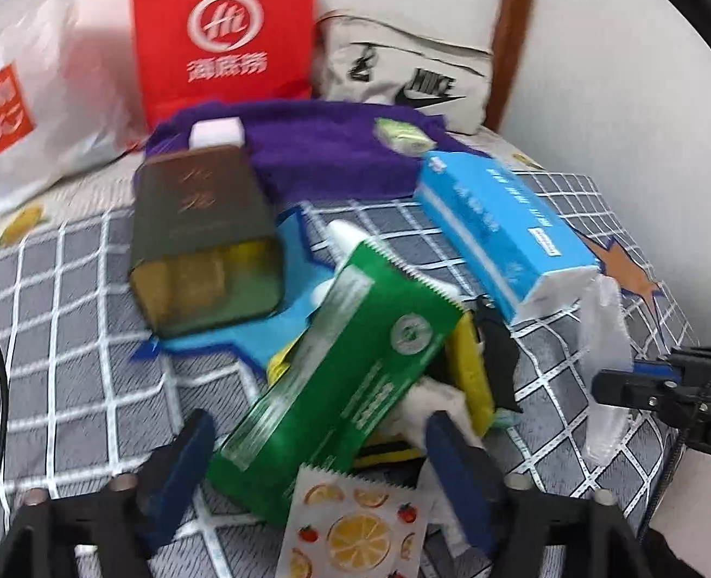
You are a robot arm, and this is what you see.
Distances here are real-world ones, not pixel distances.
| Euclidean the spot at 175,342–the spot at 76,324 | 0.076 m |
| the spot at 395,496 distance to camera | 0.124 m |
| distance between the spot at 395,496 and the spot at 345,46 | 0.524 m |
